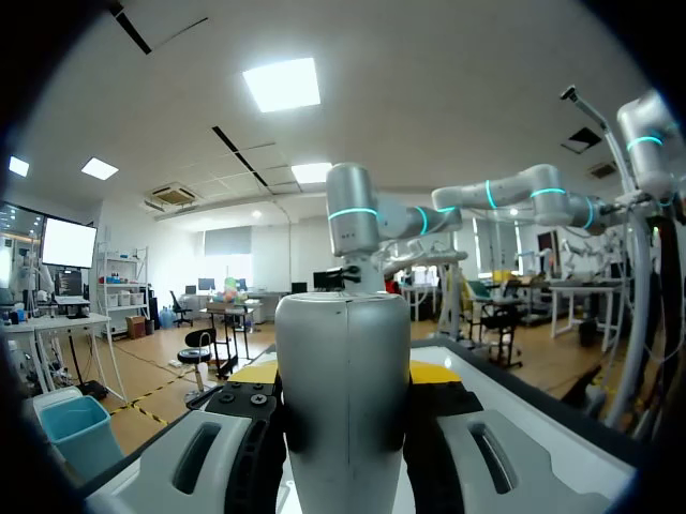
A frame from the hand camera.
Which is more close to camera, the inspection probe located at column 343, row 375 or the spot at pixel column 416, row 291?
[a] the spot at pixel column 416, row 291 [b] the inspection probe located at column 343, row 375
Answer: b
Estimate the real-world distance between the spot at pixel column 303, row 213 and the inspection probe located at column 343, row 375.
[a] 5.03 m [b] 8.49 m
Answer: a
How far apart are the spot at pixel column 208, row 278 and the spot at pixel column 493, row 326 in real space, point to point?
[a] 5.63 m [b] 1.24 m [c] 0.58 m [d] 2.64 m
Answer: a
Distance of the spot at pixel column 415, row 75 from the lens?
[a] 0.63 m [b] 1.35 m [c] 2.90 m [d] 6.21 m
Answer: b
what is distance of the spot at pixel column 208, row 278 to the camera
[a] 9.70 m [b] 4.71 m
Answer: b
